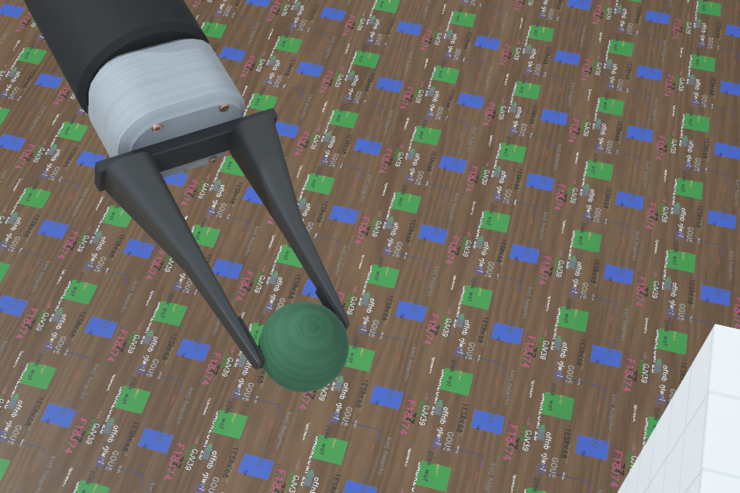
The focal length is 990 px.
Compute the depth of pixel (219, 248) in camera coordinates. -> 1.68 m
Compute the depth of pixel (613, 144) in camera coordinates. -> 1.80 m
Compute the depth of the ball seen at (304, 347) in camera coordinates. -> 0.42 m
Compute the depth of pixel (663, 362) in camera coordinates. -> 1.55 m
